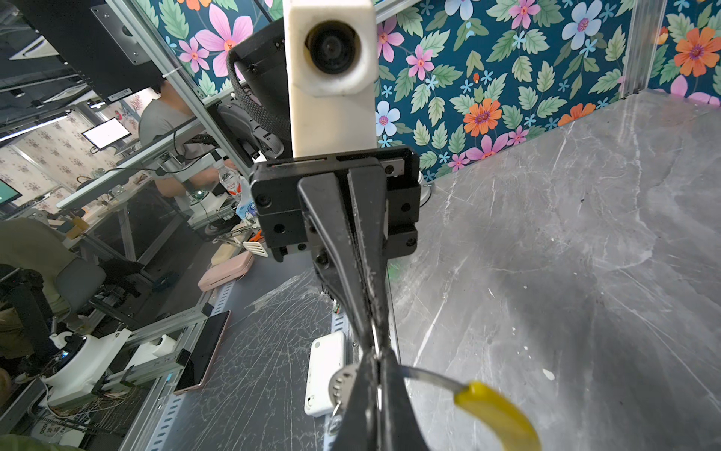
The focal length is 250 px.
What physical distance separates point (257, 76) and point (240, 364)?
0.54m

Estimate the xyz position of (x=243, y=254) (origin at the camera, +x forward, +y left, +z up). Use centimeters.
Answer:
(76.4, 40.7, -10.5)

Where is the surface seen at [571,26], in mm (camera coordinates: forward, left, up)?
(597, -455, 424)

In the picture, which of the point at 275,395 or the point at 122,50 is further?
the point at 122,50

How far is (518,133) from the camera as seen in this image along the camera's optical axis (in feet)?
2.40

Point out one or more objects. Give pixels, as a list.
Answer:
- yellow sleeve (495, 413)

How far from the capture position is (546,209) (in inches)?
19.35

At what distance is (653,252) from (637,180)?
0.523ft

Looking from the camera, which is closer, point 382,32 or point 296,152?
point 296,152

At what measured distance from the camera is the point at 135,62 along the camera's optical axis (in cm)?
62.6

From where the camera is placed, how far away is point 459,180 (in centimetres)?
66.6

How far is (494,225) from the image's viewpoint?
0.52 m

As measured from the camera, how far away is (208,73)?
0.58 meters

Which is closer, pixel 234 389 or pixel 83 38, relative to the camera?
pixel 234 389

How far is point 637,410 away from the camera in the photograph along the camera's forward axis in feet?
0.88

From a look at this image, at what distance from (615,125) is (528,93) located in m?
0.20

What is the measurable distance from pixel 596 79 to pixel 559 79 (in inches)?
4.11

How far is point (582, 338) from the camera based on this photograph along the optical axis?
330 millimetres
